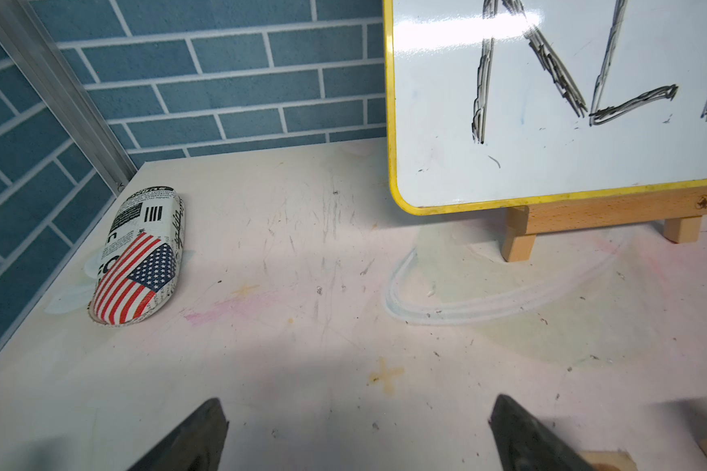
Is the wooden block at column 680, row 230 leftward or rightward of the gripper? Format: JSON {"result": "right"}
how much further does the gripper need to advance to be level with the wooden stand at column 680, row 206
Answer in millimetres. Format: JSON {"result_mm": 128}
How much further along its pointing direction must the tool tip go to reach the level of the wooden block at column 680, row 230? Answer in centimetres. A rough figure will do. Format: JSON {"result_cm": 16}
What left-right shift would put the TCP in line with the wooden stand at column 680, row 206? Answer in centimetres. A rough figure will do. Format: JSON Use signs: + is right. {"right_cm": 24}
